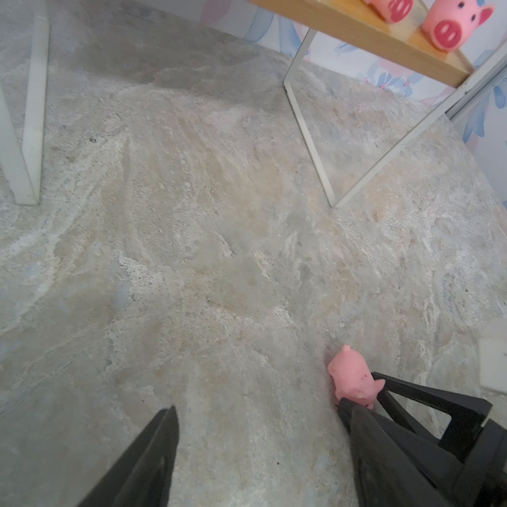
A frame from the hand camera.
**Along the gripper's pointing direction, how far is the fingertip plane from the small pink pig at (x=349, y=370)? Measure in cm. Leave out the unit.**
9.7

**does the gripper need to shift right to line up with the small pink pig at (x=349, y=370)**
yes

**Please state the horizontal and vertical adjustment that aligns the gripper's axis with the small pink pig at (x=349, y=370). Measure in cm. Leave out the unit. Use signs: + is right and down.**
[6.7, 8.5]

